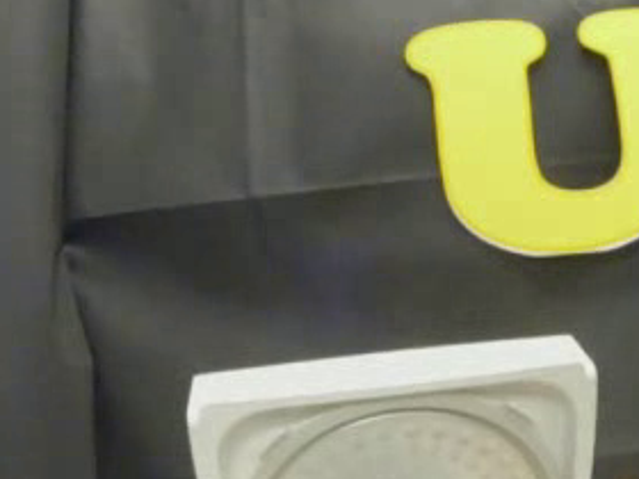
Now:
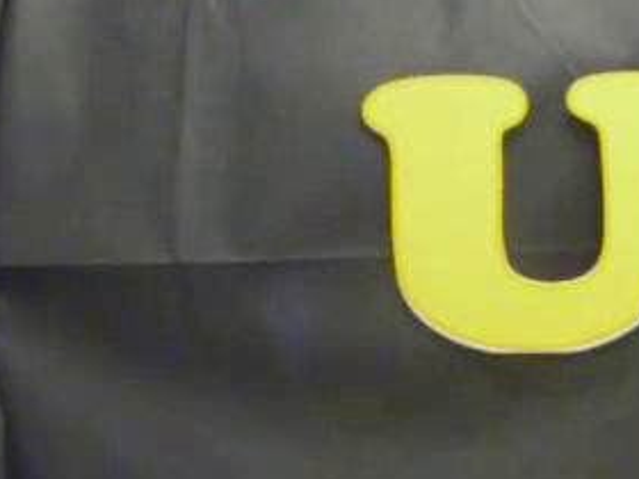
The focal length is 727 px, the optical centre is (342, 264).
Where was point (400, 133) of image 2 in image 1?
[438, 71]
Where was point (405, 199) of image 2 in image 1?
[447, 127]
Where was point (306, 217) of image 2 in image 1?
[363, 149]
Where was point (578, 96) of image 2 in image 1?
[588, 31]
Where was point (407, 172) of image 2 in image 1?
[447, 104]
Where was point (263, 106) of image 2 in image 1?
[317, 61]
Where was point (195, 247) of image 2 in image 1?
[266, 182]
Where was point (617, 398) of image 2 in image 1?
out of view
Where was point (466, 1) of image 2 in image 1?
out of view
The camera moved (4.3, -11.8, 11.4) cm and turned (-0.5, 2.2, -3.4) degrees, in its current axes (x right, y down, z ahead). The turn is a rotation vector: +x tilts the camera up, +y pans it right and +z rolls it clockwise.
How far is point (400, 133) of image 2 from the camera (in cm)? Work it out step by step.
Same point in image 1: (438, 71)
Lens distortion: too large to triangulate
Depth ≈ 82.6 cm
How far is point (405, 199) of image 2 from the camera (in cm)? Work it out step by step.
Same point in image 1: (447, 127)
Lens distortion: too large to triangulate
Depth ≈ 82.6 cm
